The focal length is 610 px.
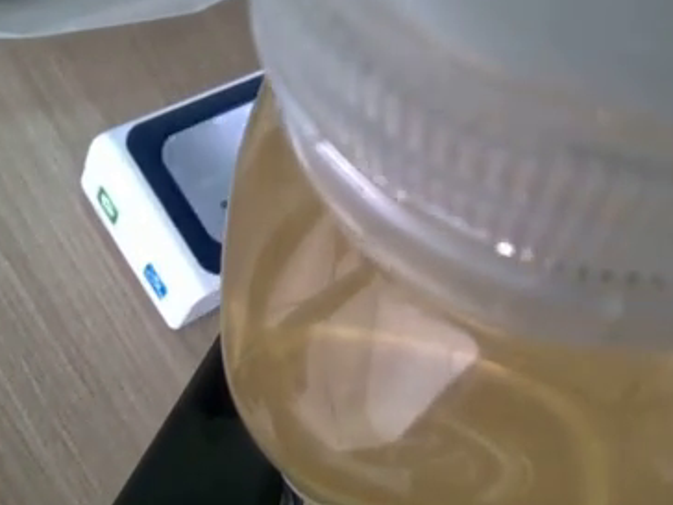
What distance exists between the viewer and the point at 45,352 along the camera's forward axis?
31.0 centimetres

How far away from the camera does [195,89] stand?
384mm

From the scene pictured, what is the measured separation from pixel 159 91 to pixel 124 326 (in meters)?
0.14

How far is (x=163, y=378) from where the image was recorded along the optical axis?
32.4 centimetres

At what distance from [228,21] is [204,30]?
0.02 m

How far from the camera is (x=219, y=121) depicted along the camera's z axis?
12.41 inches

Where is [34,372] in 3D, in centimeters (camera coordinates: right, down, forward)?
(-14.1, 5.7, 30.5)

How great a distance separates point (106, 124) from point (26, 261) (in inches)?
3.45

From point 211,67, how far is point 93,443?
0.748 ft

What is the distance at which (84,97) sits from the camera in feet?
1.17

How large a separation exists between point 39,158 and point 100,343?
0.10m

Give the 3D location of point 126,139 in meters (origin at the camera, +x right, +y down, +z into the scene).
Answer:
(-0.096, -0.052, 0.298)

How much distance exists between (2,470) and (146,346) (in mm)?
80

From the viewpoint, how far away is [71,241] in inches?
12.99

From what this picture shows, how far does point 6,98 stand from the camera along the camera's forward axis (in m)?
0.34

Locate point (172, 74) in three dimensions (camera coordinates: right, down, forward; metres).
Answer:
(-0.096, -0.107, 0.381)

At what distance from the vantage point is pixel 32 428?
0.30 meters

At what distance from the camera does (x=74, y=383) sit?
1.016 feet
